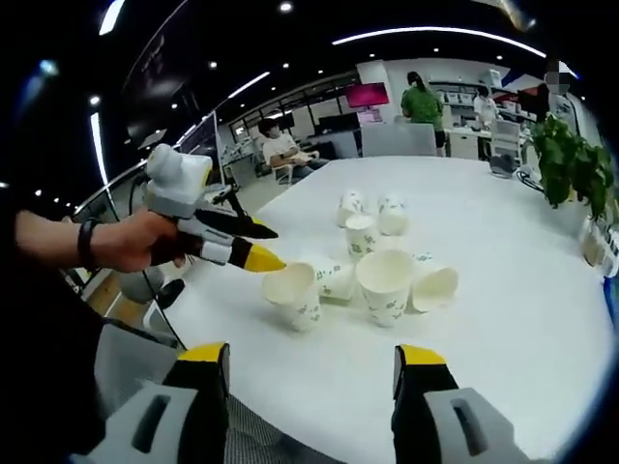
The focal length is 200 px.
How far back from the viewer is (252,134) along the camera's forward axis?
17.776 ft

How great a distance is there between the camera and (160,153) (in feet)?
0.481

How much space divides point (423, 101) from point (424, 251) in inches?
84.04

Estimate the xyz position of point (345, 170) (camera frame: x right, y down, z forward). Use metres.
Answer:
(0.176, -0.383, 0.946)

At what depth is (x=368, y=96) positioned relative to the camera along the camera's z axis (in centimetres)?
212.4

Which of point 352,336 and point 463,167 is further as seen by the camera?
point 463,167

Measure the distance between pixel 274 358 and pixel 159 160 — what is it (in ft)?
0.933

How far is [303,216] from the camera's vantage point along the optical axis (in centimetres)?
61.5

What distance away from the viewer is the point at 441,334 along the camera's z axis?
0.211m

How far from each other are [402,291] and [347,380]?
4.94 inches

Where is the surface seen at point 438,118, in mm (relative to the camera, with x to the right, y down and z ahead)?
(1372, -1388, 1525)

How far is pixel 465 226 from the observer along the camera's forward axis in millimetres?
365

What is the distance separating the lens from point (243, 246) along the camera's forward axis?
0.207 m

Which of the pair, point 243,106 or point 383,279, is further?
point 243,106

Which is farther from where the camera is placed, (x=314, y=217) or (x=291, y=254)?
(x=314, y=217)

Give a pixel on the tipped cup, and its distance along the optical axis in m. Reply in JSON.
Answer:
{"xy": [294, 296], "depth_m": 0.239}

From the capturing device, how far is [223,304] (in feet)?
1.243

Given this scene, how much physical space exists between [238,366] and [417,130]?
1236mm
